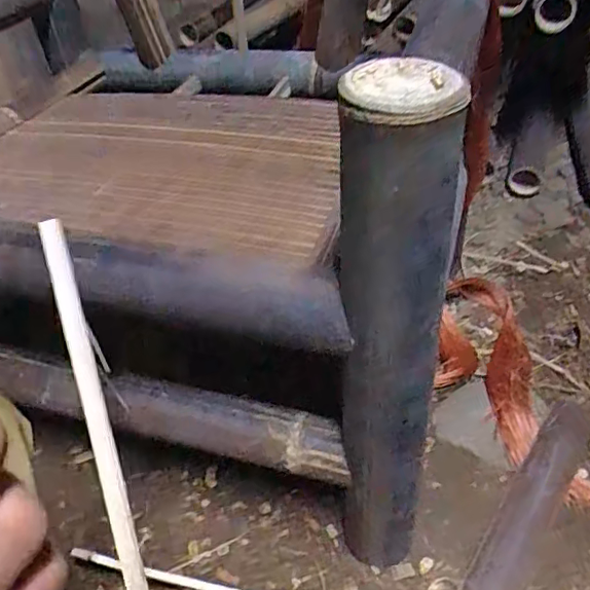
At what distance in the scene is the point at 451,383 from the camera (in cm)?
75.2

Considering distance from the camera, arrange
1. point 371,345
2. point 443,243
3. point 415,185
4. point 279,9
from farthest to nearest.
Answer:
1. point 279,9
2. point 371,345
3. point 443,243
4. point 415,185

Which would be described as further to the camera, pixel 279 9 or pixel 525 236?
pixel 279 9

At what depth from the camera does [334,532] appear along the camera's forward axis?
62.0 cm

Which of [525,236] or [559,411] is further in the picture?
[525,236]

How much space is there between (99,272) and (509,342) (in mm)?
584

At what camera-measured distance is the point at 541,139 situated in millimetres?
1193

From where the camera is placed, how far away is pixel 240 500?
0.668m

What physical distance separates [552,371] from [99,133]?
25.45 inches

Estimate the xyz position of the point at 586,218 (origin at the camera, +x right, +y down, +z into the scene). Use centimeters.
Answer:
(51.4, -13.5, 102.0)

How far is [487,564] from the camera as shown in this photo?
1.834 feet

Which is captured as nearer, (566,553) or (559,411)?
(566,553)

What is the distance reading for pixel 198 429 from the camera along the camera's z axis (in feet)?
1.787

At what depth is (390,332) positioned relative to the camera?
1.269ft

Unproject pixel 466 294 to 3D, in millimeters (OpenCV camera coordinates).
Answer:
(257, -1, 868)

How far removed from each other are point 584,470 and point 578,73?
89.5 cm

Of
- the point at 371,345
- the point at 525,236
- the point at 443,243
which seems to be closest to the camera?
the point at 443,243

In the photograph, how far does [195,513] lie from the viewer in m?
0.654

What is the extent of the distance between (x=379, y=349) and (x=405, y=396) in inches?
2.12

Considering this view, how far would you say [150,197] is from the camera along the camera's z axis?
1.811 feet

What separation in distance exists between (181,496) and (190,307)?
12.86 inches

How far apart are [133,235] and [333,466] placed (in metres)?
0.268

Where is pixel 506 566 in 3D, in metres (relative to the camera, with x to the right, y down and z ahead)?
(0.200, 0.258, 0.549)
